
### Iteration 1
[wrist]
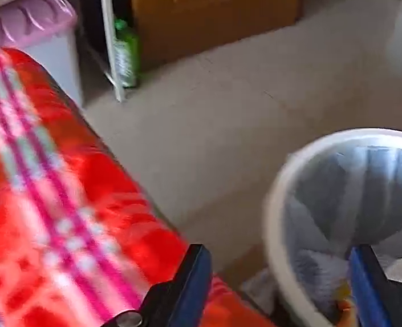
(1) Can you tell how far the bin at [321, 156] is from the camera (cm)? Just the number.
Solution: 30.7
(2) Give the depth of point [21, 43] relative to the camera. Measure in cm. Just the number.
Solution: 81.7
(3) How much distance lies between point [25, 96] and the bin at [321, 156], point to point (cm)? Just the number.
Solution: 28.1
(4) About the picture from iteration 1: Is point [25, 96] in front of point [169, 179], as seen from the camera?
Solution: yes
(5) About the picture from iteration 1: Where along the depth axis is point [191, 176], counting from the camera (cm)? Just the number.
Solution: 91.7

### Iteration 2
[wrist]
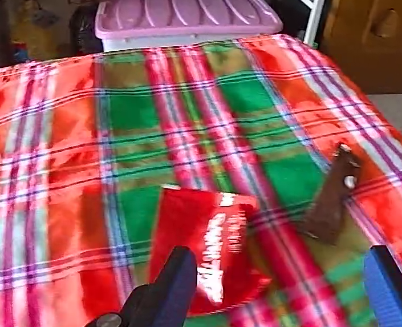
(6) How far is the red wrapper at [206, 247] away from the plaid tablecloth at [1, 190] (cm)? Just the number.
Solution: 16.0
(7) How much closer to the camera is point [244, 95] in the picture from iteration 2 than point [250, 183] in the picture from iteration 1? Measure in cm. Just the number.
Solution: 57.2
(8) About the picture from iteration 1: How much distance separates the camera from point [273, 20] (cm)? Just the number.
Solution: 141.5
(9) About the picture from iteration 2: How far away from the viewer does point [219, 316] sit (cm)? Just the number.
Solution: 17.8
